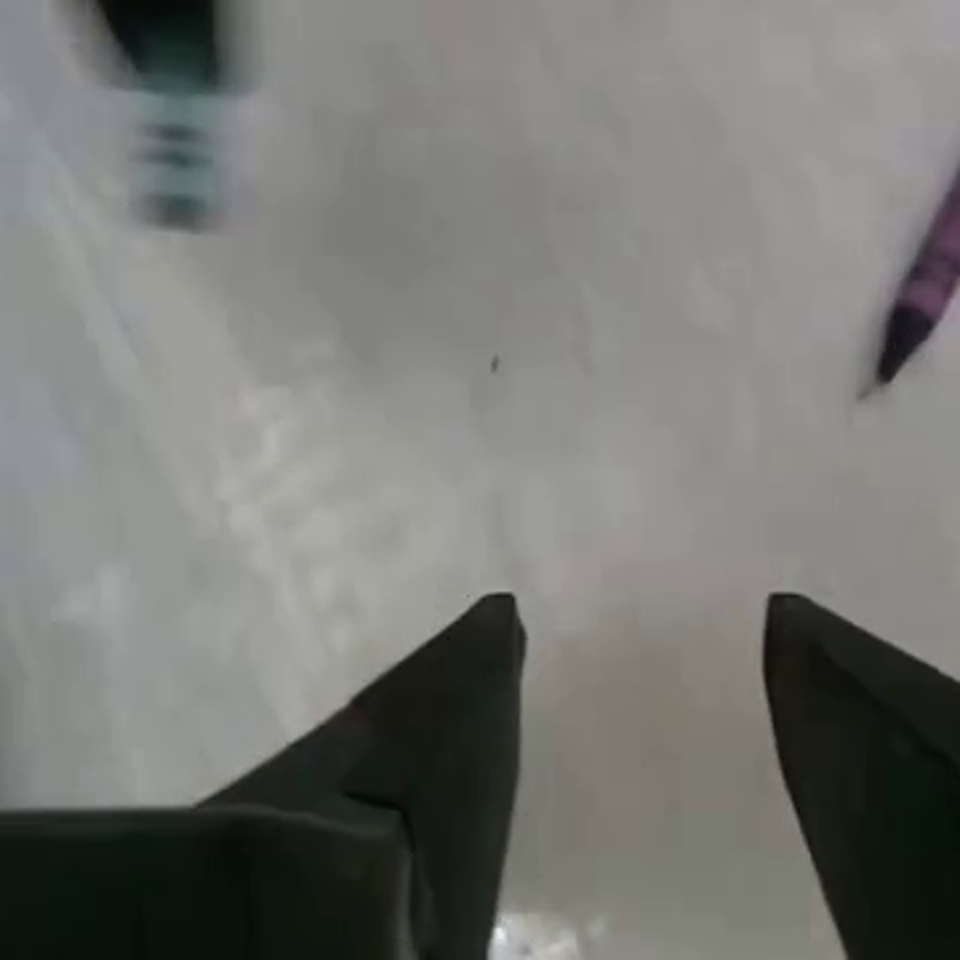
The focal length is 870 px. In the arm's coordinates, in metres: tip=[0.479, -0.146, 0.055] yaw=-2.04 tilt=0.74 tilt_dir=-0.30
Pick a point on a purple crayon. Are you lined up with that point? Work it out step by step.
Purple crayon: at (937, 268)
Going straight down, the gripper lands at: (658, 686)
Error right in the image ≈ 0.053 m
Error up in the image ≈ 0.071 m
Image right, in the arm's axes = (cos(yaw), sin(yaw)) = (cos(-2.04), sin(-2.04)) = (-0.452, -0.892)
Image up, in the arm's axes = (-sin(yaw), cos(yaw)) = (0.892, -0.452)
Move = error right × image right + error up × image up = 0.053 × (-0.452, -0.892) + 0.071 × (0.892, -0.452) = (0.039, -0.079) m
Goal = tip + move = (0.479, -0.146) + (0.039, -0.079) = (0.518, -0.225) m
Length of the move = √(0.039² + (-0.079)²) = 0.088 m
Lined up (within 0.02 m)? 0.088 ≥ 0.02, so no
